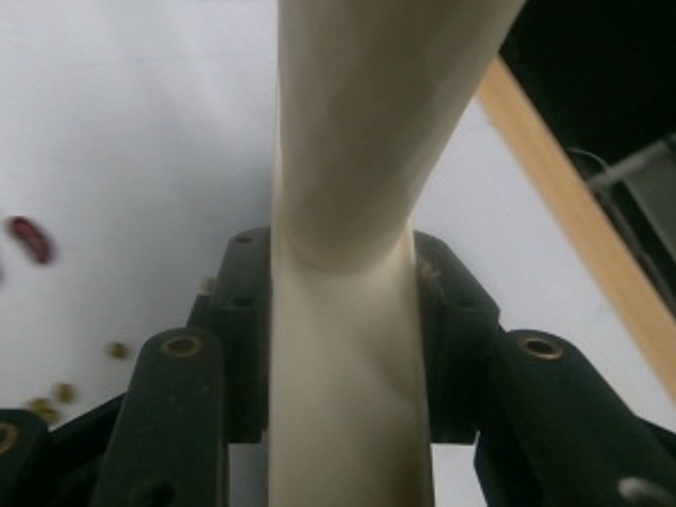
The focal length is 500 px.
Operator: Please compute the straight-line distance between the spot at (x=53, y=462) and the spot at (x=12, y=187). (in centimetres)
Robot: 10.8
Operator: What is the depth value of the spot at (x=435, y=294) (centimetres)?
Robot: 8.4
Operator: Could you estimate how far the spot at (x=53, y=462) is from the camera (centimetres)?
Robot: 5.8
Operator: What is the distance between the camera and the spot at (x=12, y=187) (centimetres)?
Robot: 13.6
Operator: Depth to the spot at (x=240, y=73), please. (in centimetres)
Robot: 20.5
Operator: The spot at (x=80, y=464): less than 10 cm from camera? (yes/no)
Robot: Yes.
